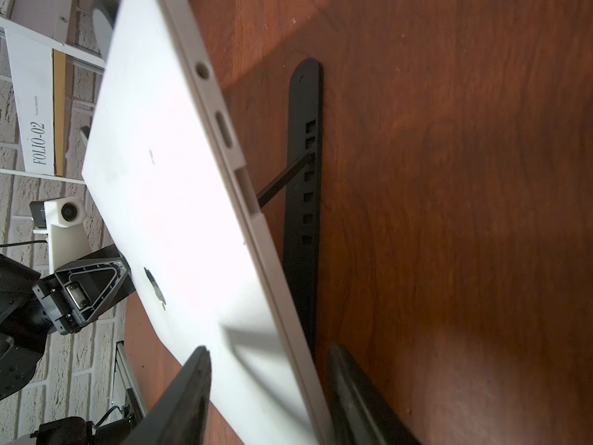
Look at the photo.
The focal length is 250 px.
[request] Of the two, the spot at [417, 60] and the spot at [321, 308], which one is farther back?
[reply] spot at [321, 308]
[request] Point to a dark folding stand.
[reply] [302, 155]
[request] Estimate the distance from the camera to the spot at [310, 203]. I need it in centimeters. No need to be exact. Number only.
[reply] 18
